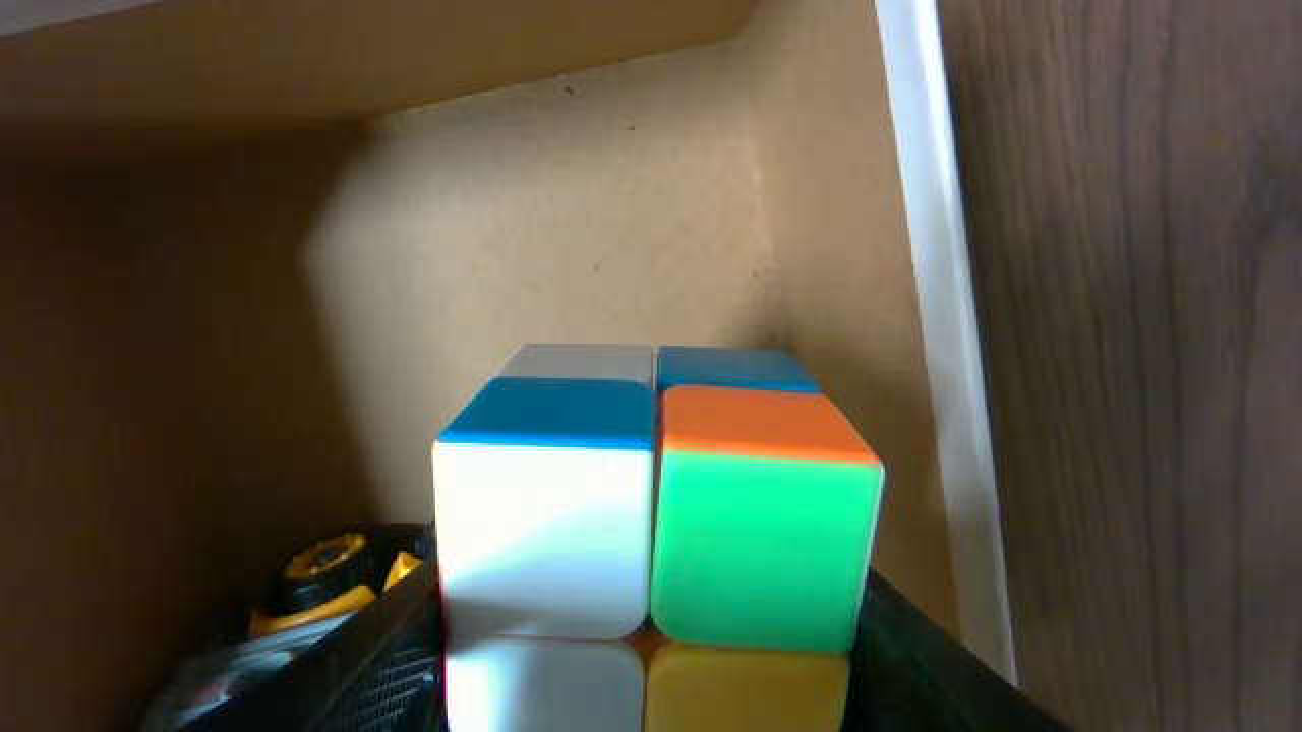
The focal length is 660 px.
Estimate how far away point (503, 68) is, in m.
0.159
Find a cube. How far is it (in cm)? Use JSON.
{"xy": [770, 468], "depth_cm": 7.4}
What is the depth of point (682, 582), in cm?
7.8
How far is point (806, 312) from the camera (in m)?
0.182
